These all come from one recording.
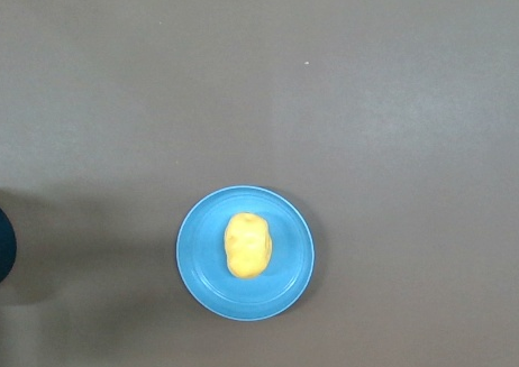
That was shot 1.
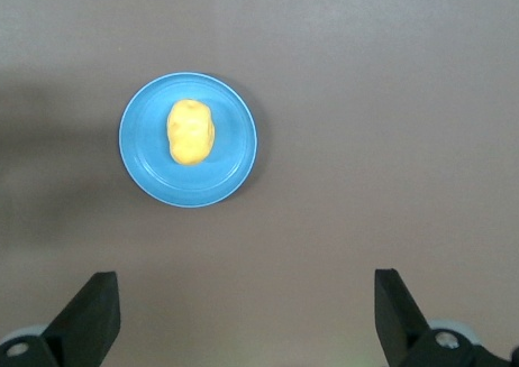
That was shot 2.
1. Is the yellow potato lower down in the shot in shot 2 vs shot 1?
No.
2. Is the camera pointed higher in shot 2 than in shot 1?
No.
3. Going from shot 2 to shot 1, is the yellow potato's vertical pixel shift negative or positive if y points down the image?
Positive.
